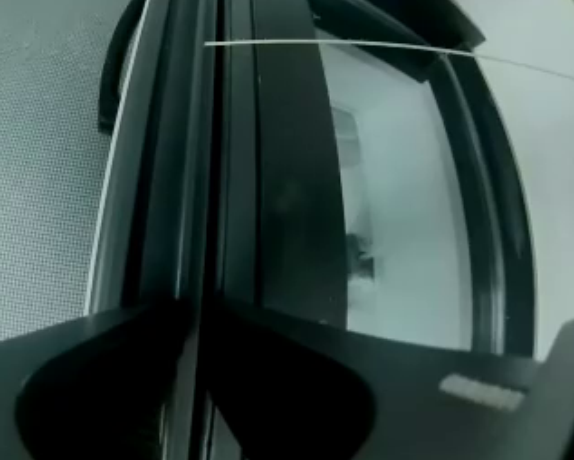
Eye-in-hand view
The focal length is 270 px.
Point to any bar, then give the depth in cm. -> [194, 115], 11 cm
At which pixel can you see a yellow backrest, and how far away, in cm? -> No yellow backrest in view, so I can't say.
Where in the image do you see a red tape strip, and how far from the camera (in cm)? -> I can't find the red tape strip in this picture.
